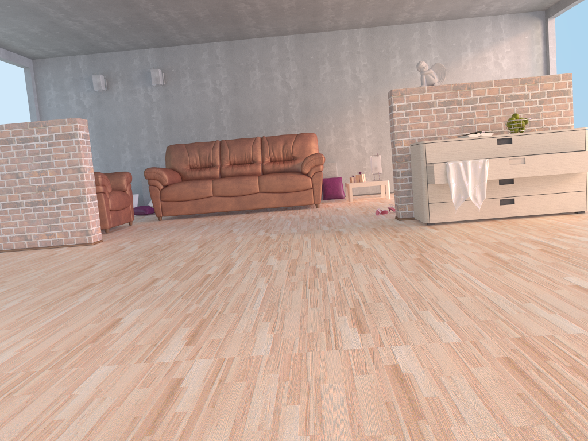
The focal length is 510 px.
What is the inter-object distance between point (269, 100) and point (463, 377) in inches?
273

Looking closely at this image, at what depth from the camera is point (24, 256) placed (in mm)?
3879

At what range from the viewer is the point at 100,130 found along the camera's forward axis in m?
7.83

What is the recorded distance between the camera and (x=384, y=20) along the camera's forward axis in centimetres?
724

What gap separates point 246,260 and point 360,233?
103 cm

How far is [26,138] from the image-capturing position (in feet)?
13.8

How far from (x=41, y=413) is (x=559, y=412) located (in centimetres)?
108

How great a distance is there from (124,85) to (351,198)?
392 centimetres

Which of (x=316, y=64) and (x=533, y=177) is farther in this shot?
(x=316, y=64)

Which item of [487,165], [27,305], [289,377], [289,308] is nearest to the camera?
[289,377]

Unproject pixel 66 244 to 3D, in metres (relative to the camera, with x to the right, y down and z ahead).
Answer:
(-1.91, 0.20, 4.27)

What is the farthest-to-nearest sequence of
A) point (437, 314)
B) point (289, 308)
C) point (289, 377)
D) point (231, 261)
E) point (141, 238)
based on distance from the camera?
point (141, 238) > point (231, 261) > point (289, 308) > point (437, 314) > point (289, 377)

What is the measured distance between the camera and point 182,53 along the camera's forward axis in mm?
7658

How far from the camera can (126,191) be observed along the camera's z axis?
578 centimetres

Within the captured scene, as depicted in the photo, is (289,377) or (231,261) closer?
(289,377)

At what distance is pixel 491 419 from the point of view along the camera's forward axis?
95 centimetres

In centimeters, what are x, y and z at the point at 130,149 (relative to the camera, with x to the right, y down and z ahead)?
(-252, -109, 784)

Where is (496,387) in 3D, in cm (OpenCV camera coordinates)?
(43, 35, 108)

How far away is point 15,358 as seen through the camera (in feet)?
5.02

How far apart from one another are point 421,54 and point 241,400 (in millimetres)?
7310

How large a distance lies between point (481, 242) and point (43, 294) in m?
2.29

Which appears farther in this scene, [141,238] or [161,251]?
[141,238]

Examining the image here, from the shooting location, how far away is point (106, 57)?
770 centimetres
